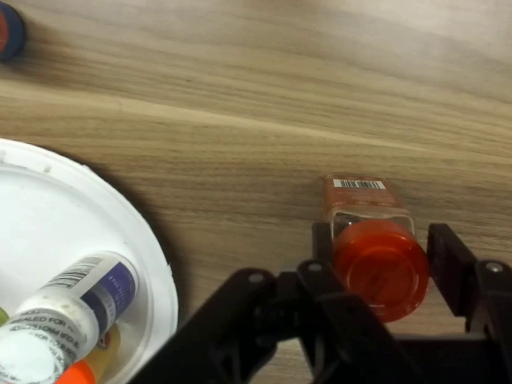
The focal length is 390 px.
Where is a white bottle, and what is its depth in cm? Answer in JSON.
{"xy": [46, 337], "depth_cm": 19.7}
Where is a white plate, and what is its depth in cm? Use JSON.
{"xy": [49, 215], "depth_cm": 26.4}
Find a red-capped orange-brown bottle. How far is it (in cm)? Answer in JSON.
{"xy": [381, 263], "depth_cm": 16.1}
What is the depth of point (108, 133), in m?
0.252
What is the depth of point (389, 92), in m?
0.248
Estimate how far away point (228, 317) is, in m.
0.099
